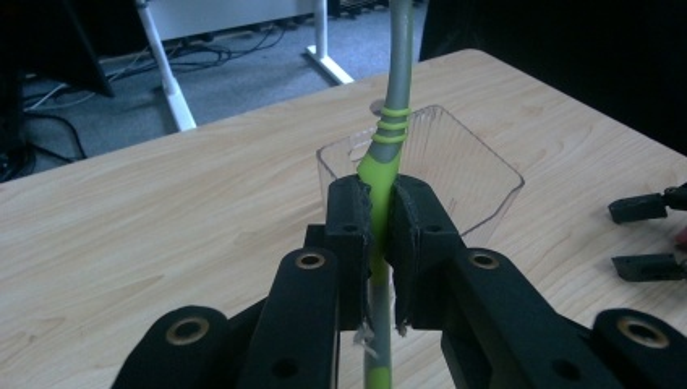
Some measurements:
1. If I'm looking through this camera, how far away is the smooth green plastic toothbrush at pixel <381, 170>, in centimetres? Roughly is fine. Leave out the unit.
10
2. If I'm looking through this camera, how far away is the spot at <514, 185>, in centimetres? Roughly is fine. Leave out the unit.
24
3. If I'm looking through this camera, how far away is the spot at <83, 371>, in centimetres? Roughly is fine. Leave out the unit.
24
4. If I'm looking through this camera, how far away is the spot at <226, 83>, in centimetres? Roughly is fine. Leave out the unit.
164
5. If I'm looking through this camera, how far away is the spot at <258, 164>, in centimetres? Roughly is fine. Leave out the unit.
39
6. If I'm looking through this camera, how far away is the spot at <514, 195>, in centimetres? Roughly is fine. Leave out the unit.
23
